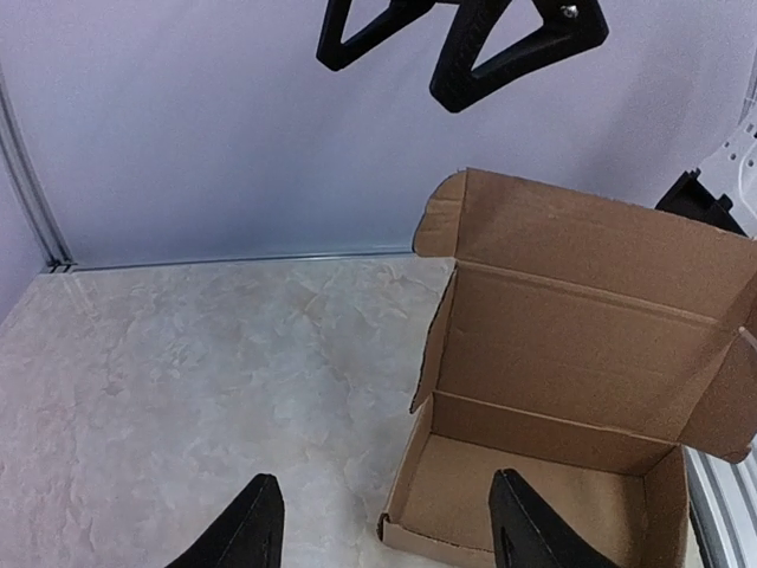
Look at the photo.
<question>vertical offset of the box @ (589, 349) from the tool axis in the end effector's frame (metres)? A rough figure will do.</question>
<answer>0.04 metres down</answer>
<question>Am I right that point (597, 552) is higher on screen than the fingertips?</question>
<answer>no</answer>
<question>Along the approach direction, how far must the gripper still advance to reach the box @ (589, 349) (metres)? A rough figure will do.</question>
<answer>approx. 0.11 metres</answer>
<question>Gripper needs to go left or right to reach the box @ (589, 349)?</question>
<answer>right</answer>
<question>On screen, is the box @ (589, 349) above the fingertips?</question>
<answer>yes</answer>
